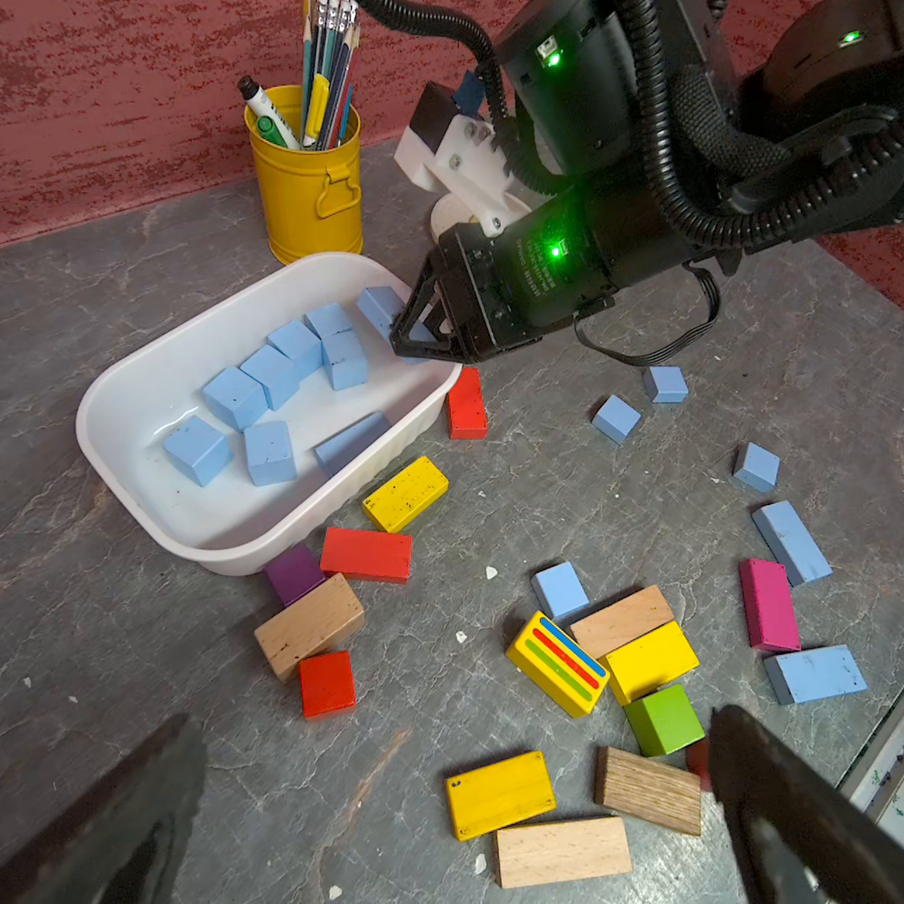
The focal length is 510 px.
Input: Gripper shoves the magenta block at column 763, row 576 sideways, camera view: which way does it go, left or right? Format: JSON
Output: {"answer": "right"}
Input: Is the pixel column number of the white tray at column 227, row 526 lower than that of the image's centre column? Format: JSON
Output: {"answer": "yes"}
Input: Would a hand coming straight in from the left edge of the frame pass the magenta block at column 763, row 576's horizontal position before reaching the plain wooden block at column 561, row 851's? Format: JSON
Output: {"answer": "no"}
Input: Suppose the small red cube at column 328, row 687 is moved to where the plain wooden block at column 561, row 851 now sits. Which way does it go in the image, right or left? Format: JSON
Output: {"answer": "right"}
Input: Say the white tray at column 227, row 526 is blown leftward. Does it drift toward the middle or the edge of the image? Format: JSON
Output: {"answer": "the edge"}
